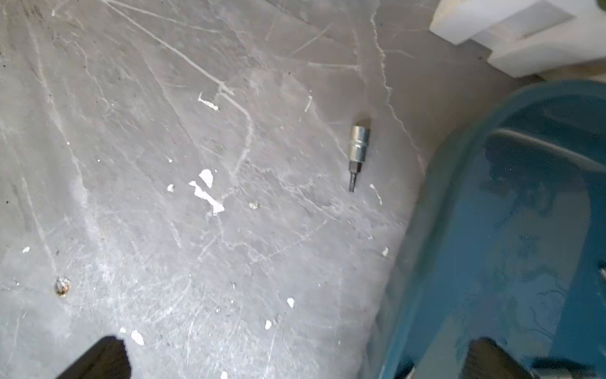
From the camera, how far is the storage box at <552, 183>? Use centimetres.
21.3 centimetres
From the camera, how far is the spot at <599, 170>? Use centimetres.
21.1 centimetres
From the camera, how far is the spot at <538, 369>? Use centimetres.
22.5 centimetres
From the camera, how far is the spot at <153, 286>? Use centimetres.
22.1 centimetres
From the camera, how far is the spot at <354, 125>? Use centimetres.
21.1 centimetres
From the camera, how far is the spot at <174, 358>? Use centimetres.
22.6 centimetres
